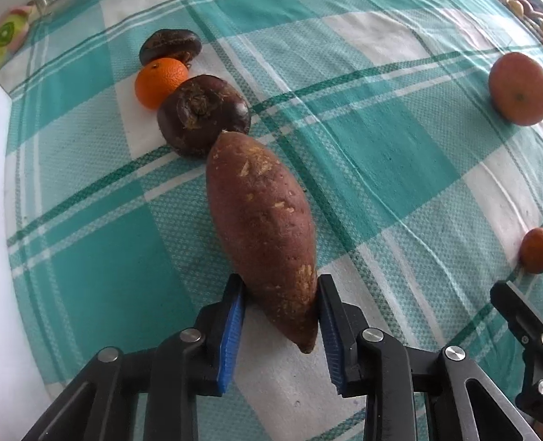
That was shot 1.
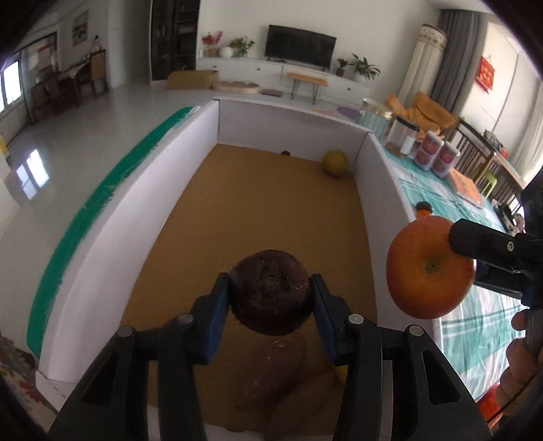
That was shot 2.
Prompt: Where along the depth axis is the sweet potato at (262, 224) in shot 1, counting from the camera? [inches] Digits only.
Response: 3.8

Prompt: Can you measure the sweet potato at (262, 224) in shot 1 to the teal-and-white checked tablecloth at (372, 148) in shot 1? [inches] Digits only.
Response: 3.8

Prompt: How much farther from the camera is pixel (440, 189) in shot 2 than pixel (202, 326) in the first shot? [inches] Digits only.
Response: 15.1

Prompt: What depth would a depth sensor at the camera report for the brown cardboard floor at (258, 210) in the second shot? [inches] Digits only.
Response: 11.6

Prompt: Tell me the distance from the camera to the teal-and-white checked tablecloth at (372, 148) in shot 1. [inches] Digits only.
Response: 6.1

